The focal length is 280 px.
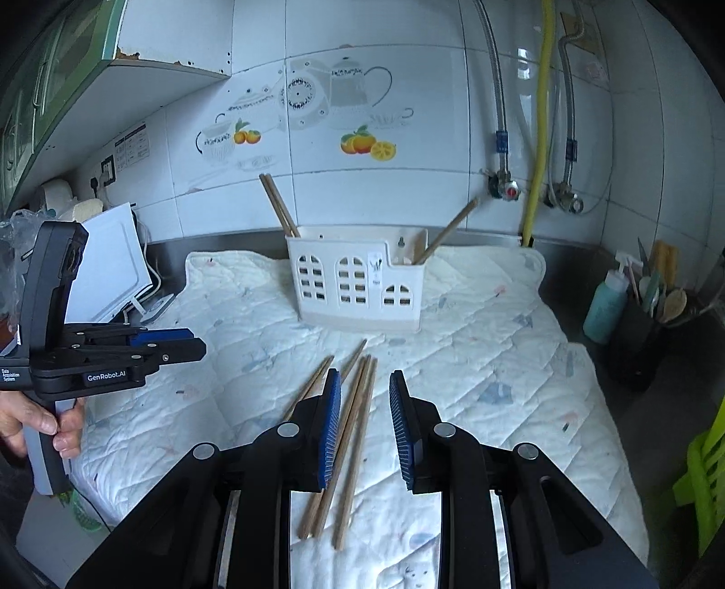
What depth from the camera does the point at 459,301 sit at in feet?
1.556

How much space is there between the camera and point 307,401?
98 mm

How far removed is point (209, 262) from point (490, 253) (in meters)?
0.594

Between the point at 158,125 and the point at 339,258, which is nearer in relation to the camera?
the point at 339,258

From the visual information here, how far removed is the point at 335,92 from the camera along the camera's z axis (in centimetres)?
38.8

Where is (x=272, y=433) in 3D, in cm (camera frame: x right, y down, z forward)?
(-2.7, 3.8, 7.5)

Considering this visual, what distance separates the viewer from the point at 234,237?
54.6 cm

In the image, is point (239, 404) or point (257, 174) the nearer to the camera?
point (239, 404)

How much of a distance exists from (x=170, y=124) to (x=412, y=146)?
22.07 inches

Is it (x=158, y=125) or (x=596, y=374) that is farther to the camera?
(x=158, y=125)

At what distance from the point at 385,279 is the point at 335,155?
268 mm

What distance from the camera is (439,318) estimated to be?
436 mm

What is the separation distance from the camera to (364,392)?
1.016ft

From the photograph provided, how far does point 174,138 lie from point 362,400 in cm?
68.2

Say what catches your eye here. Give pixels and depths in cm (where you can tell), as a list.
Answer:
- white house-shaped utensil holder (357, 285): 37.9 cm
- teal bottle (605, 303)
- white board (113, 267)

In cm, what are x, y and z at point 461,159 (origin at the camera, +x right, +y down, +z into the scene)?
(17.6, -26.2, 42.2)

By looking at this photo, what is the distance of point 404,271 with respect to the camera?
36.1 centimetres

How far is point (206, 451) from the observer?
6.3 cm
